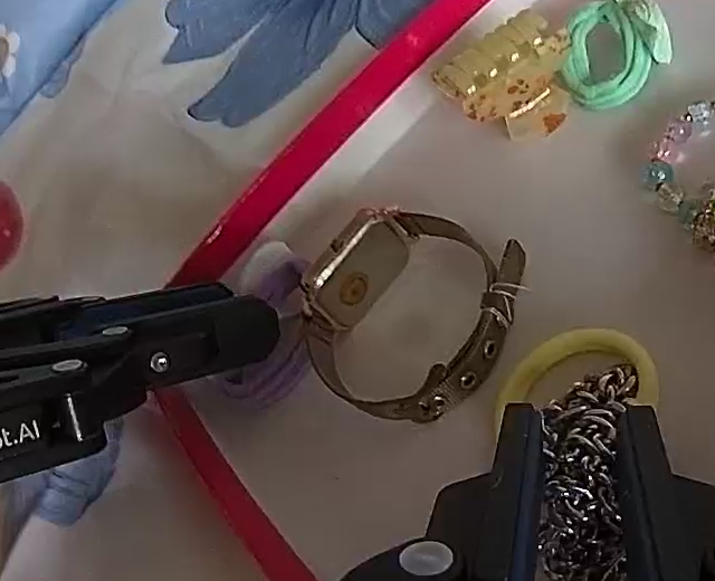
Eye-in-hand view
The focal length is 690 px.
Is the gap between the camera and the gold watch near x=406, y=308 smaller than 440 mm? Yes
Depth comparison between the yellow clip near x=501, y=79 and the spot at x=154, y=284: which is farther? The spot at x=154, y=284
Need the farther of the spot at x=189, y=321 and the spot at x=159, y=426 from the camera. The spot at x=159, y=426
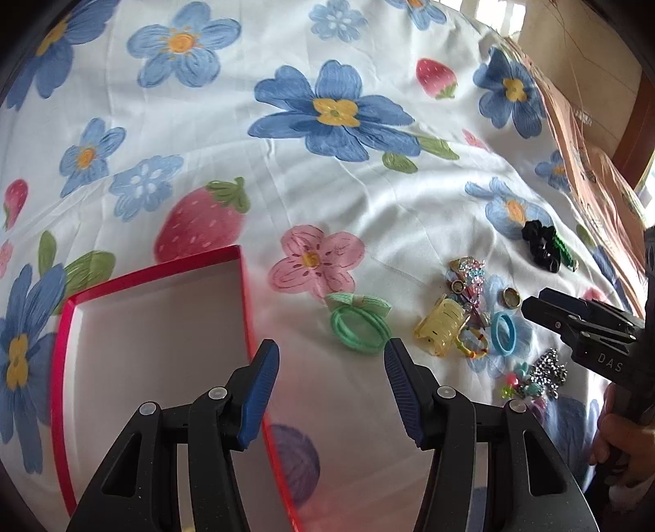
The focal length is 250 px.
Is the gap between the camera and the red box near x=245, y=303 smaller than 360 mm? Yes
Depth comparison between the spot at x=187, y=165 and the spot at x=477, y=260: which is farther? The spot at x=187, y=165
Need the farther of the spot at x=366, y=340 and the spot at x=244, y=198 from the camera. The spot at x=244, y=198
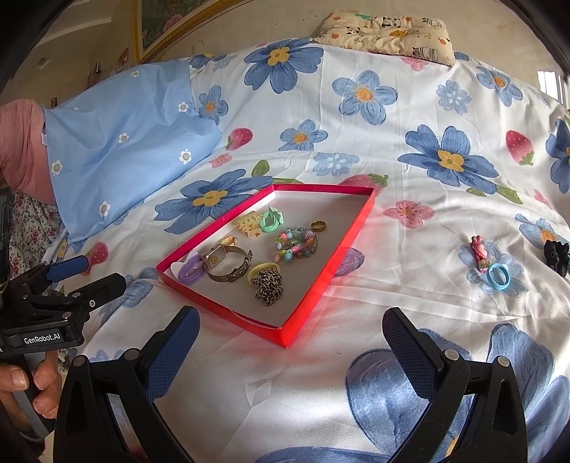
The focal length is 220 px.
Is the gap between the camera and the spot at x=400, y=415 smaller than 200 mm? Yes
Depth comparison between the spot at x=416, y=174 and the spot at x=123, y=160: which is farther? The spot at x=123, y=160
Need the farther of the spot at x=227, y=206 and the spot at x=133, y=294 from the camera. The spot at x=227, y=206
